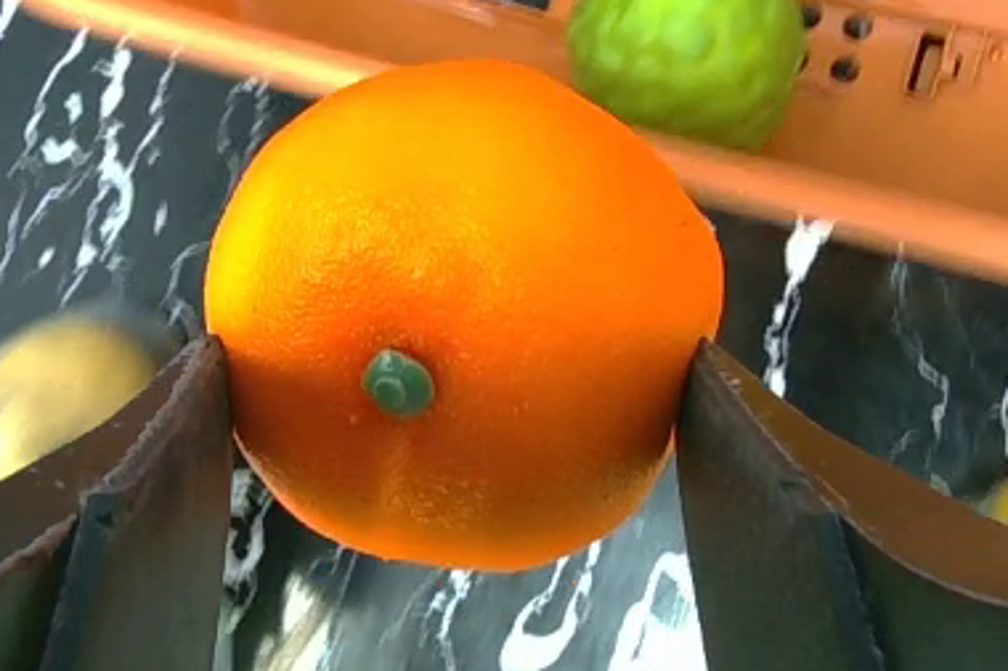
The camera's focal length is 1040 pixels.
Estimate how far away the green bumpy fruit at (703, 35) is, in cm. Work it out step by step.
True span ≈ 7.1 cm
Opposite edges: (575, 3), (802, 60)
Apparent span = √((802 - 575)² + (60 - 3)²) = 234 px
Depth = focal length · true span / apparent span = 1040 · 7.1 / 234 = 31.6 cm
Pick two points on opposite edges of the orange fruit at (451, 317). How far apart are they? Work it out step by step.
True span ≈ 7.2 cm
Opposite edges: (361, 553), (545, 76)
Apparent span = √((545 - 361)² + (553 - 76)²) = 511 px
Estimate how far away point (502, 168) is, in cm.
13.3
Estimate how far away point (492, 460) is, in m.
0.132
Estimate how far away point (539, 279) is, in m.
0.130
